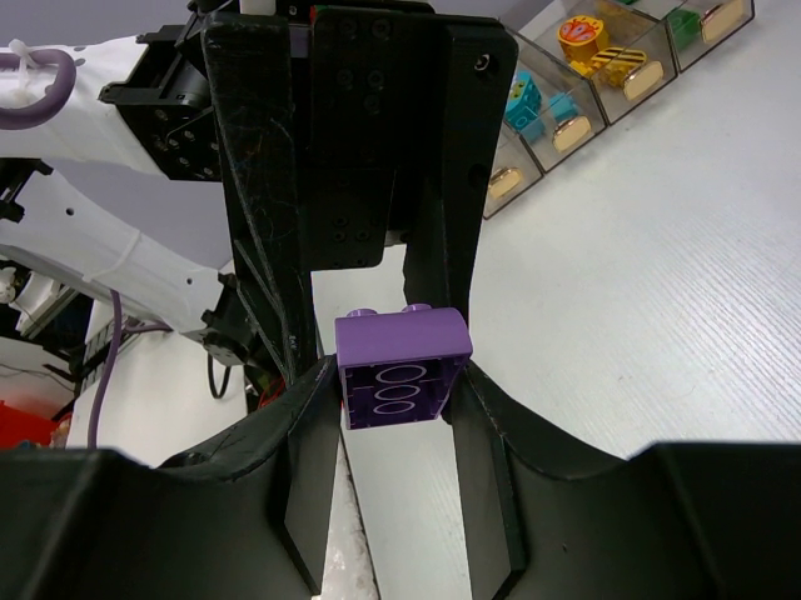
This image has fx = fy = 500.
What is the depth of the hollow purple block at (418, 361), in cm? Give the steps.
True span ≈ 3.1 cm
Edge pixels: (339, 371), (469, 355)
Span in the image = √((469 - 339)² + (371 - 355)²) = 131 px
Distance from the camera = focal length × true span / span in the image = 500 × 3.1 / 131 = 11.8 cm
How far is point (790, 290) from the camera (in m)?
0.337
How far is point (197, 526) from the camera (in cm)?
5.2
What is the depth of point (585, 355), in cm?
40.3
